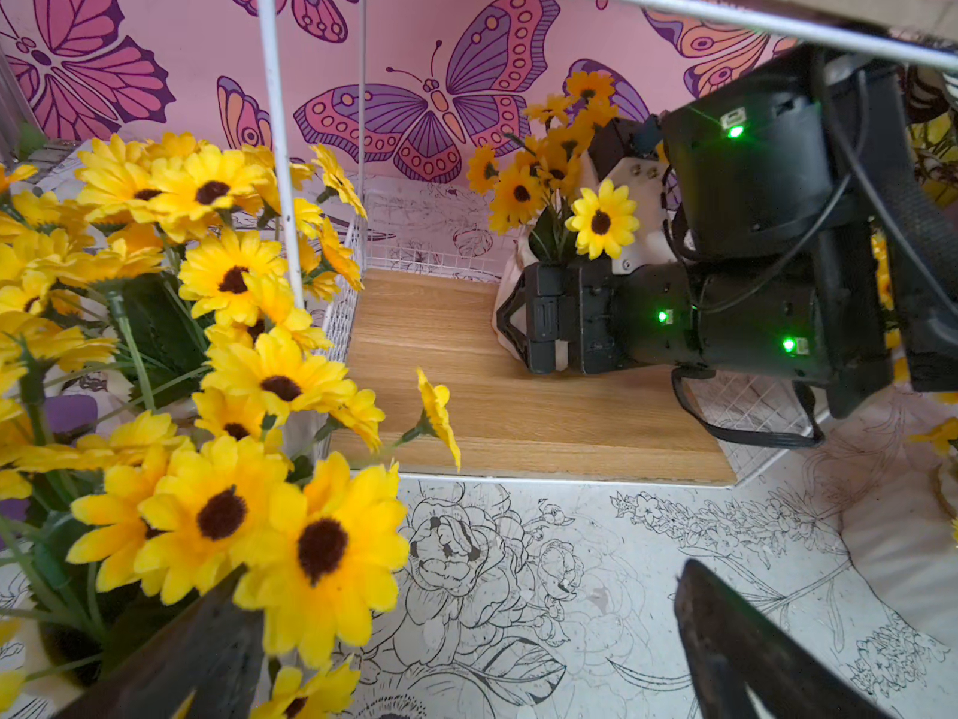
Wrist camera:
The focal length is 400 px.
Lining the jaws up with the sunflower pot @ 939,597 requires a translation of 273mm right and 140mm down.
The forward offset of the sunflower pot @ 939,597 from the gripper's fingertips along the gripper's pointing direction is 87mm.
